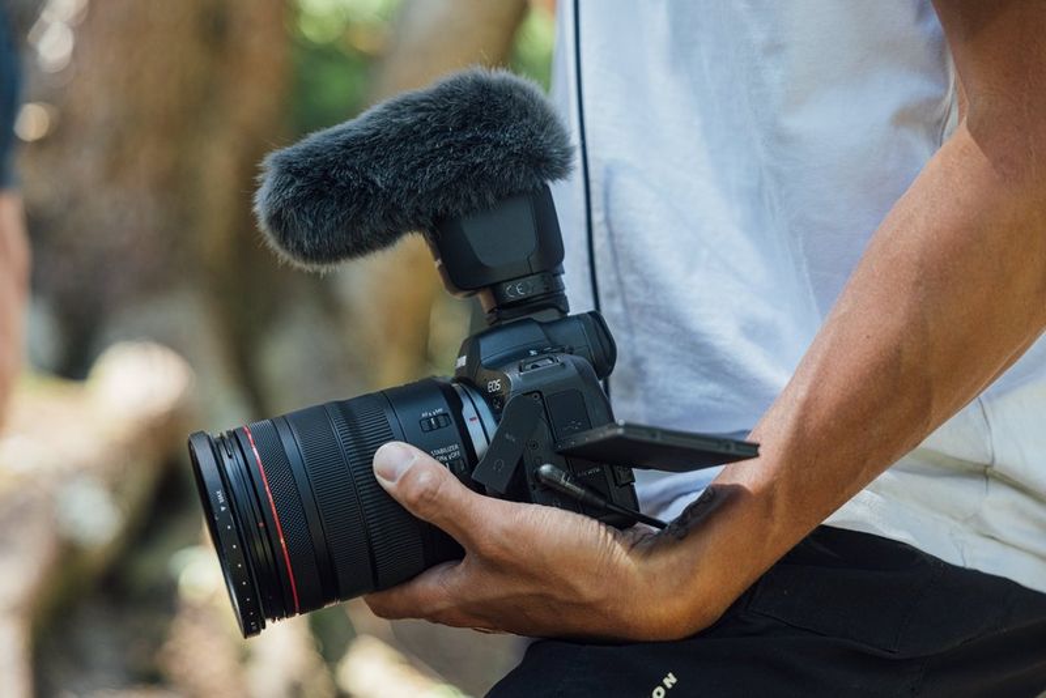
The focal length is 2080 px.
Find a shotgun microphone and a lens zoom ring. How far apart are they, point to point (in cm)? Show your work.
Shotgun microphone: pixel (411, 167), depth ≈ 90.9 cm
Lens zoom ring: pixel (374, 498), depth ≈ 90.6 cm
Gap in the image plane ≈ 14.5 cm
Depth gap = 90.9 - 90.6 = 0.3 cm
Distance = √(gap in the image plane² + depth gap²) = √(14.5² + 0.3²) = 14.5 cm
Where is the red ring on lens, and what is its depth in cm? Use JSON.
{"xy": [275, 519], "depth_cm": 90.3}
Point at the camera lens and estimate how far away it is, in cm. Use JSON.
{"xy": [327, 497], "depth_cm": 90.7}
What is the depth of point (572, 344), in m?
0.92
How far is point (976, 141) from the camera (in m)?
0.82
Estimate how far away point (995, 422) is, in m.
0.90
